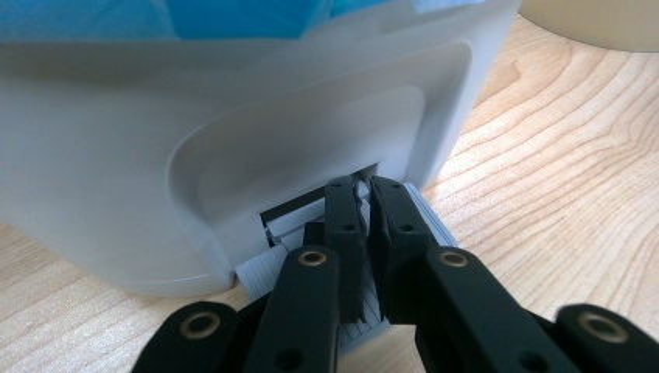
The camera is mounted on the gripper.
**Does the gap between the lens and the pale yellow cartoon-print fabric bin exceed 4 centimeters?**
No pale yellow cartoon-print fabric bin in view, so I can't say.

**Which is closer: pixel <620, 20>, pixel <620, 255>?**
Pixel <620, 255>.

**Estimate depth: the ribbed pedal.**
9.2 centimeters.

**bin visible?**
Yes.

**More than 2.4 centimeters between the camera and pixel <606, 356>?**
Yes.

